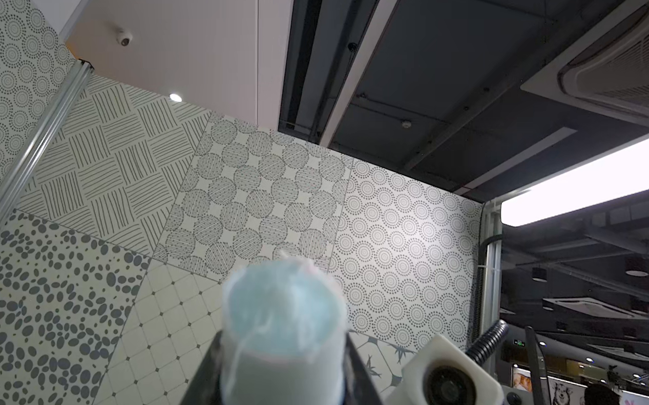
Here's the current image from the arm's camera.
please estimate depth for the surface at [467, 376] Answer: Its depth is about 7 inches.
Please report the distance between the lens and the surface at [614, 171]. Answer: Its depth is about 22 inches.
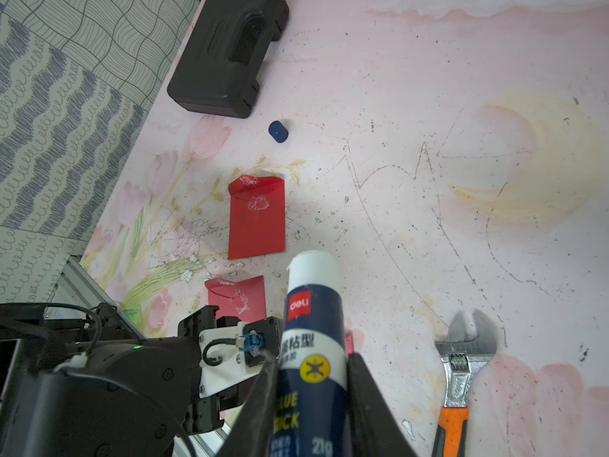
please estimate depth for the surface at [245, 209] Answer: Its depth is about 17 inches.
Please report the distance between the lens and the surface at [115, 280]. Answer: Its depth is about 22 inches.
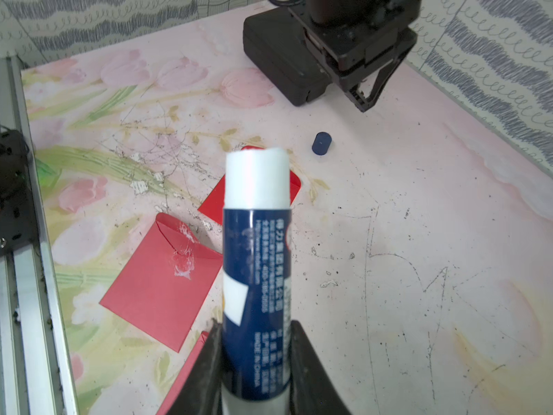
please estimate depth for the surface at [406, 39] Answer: Its depth is about 8 inches.
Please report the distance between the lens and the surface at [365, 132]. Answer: Its depth is about 17 inches.
